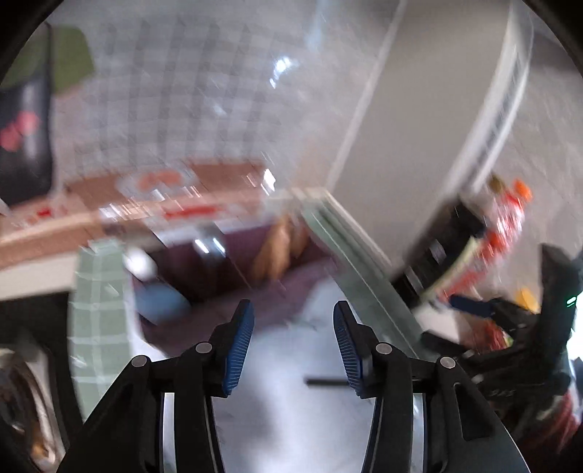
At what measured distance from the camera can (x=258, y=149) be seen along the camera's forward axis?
30.8 cm

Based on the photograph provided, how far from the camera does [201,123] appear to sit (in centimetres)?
23.7

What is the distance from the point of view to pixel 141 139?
0.207 meters

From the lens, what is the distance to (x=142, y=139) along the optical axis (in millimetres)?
208

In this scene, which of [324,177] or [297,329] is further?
[324,177]

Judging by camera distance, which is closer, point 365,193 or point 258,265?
point 258,265

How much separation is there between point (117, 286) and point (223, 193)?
211 mm

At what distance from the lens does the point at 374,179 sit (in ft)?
1.142

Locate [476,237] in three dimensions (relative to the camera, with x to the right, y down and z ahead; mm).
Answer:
(250, -11, 229)

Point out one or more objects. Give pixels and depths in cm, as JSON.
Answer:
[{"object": "white counter", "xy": [276, 418], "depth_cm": 18.2}]

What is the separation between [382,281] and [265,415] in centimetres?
25.9

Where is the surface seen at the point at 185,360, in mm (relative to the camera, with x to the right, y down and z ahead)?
(-38, 41, 66)

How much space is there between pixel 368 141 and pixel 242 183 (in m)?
0.226

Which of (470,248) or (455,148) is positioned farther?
(470,248)

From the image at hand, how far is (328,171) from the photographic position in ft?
1.339

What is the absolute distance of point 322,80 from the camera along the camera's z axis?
0.262 m

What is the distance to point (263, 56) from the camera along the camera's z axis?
0.202 m

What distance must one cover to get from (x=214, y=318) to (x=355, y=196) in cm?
32.5
